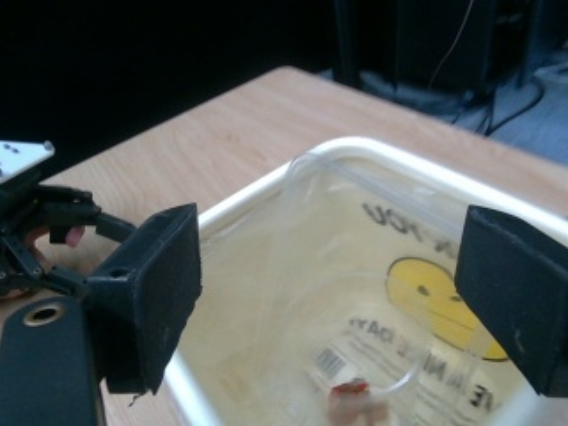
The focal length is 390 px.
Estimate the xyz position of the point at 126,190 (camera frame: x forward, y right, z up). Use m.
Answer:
(0.515, -0.208, 0.030)

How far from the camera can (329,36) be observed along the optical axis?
1352 mm

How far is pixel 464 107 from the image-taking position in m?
1.532

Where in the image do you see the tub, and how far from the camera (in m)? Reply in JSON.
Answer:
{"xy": [286, 178], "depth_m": 0.222}

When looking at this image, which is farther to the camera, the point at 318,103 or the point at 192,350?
the point at 318,103

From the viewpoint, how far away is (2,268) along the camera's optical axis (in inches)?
11.57

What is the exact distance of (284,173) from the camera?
0.721 feet

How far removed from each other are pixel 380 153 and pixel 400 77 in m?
1.570

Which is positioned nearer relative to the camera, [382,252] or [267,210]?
[267,210]

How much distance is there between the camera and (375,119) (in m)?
0.518

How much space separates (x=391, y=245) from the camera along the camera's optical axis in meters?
0.252

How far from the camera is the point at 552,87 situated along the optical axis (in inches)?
61.92

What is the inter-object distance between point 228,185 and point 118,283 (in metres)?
0.417

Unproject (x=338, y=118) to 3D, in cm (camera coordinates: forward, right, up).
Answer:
(54.3, 7.7, 13.4)

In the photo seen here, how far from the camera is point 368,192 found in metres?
0.237

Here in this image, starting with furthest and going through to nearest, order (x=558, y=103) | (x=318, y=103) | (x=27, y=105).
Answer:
(x=558, y=103), (x=27, y=105), (x=318, y=103)

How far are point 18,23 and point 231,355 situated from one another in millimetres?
903

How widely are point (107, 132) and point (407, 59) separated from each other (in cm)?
118.2
